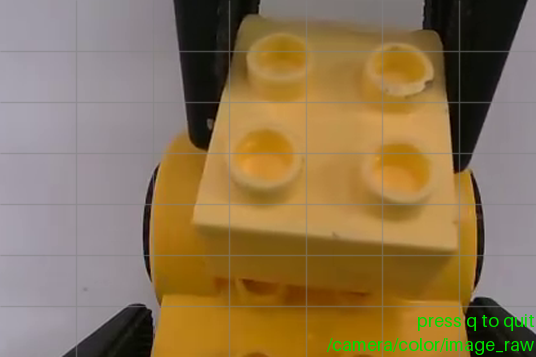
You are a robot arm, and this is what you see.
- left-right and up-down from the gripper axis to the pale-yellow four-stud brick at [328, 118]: 3 millimetres right, 44 millimetres up
